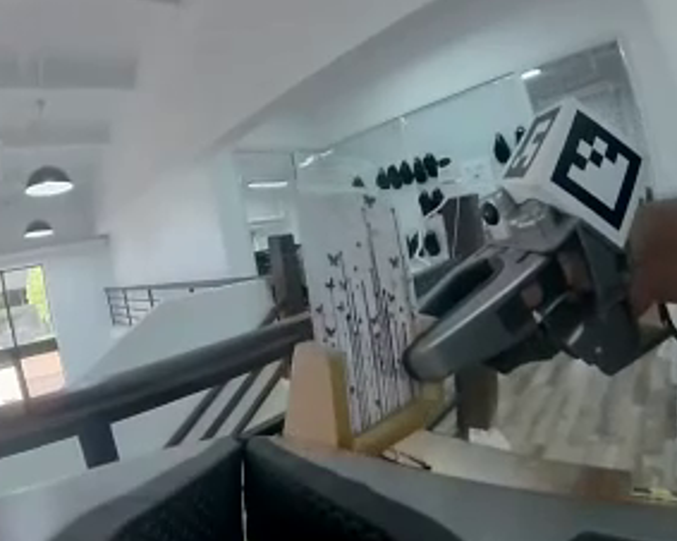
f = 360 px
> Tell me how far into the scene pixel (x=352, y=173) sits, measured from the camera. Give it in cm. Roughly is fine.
Close to 422cm.
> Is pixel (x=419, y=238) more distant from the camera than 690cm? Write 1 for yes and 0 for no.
0
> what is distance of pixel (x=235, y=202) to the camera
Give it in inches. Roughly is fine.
Its depth is about 139in.
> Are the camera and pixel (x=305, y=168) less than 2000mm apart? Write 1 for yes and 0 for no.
0
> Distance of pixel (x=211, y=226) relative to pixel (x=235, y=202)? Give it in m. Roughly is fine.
0.36m or so.
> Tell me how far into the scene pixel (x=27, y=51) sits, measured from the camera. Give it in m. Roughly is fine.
2.41m or so.
